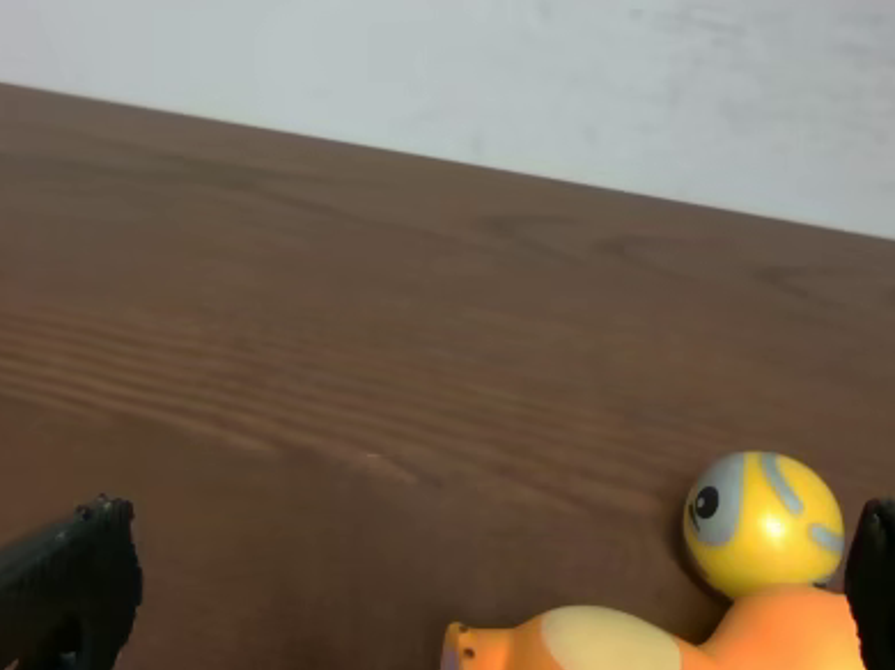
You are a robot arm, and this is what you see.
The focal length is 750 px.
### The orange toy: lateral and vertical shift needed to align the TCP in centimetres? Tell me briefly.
Just 8.8 centimetres right and 11.6 centimetres down.

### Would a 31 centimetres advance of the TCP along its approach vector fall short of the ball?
no

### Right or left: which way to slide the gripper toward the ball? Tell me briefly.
Right, I think.

